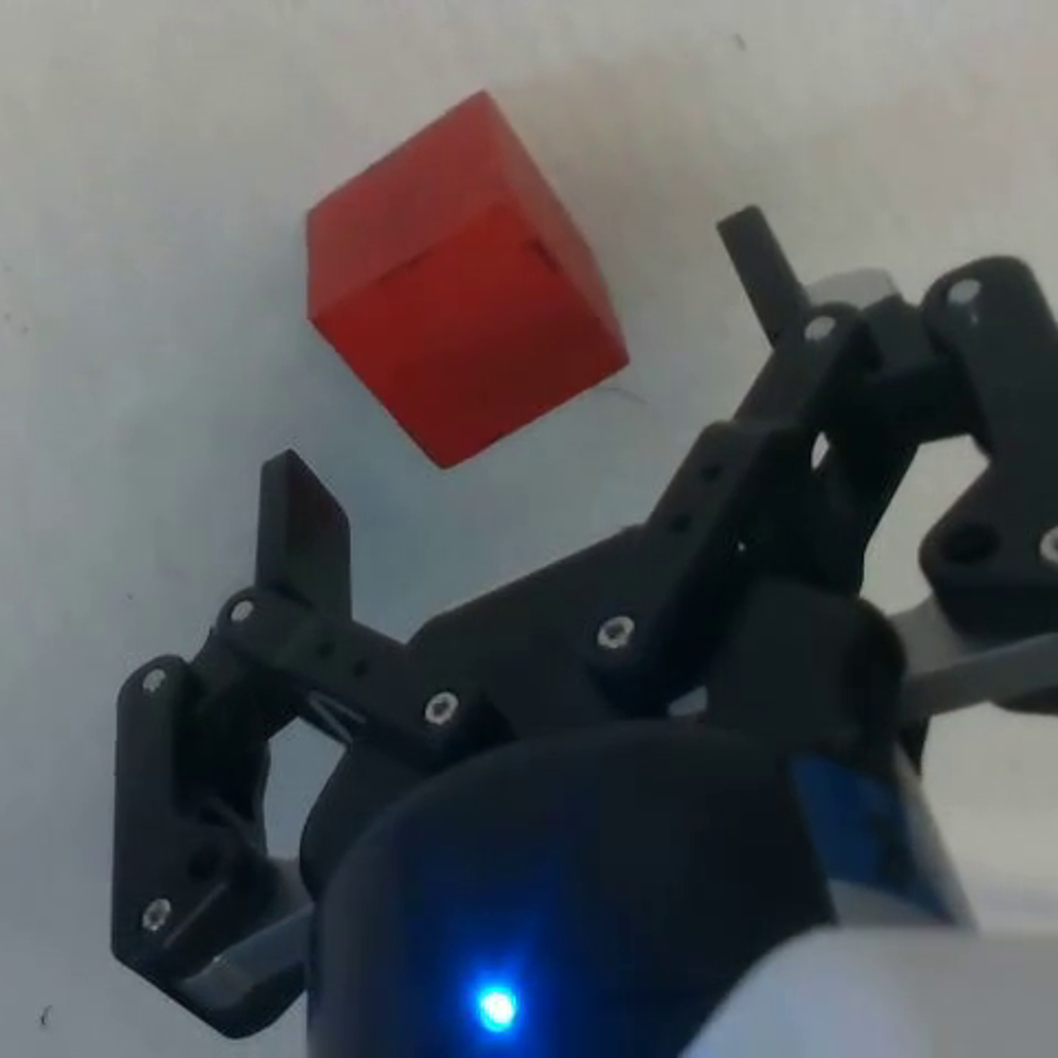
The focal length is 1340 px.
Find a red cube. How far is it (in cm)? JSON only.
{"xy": [457, 278], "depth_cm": 26.7}
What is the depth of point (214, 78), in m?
0.29
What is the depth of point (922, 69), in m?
0.29
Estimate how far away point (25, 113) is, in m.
0.29
